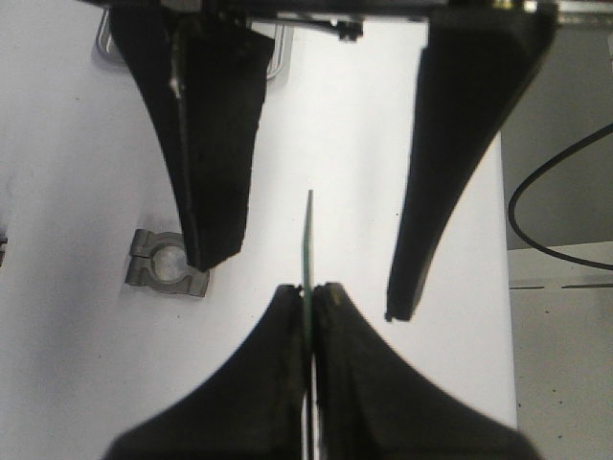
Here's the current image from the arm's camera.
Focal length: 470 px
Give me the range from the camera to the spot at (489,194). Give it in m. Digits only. 0.361
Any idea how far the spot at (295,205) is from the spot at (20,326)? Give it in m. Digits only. 0.197
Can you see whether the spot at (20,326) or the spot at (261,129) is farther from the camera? spot at (261,129)
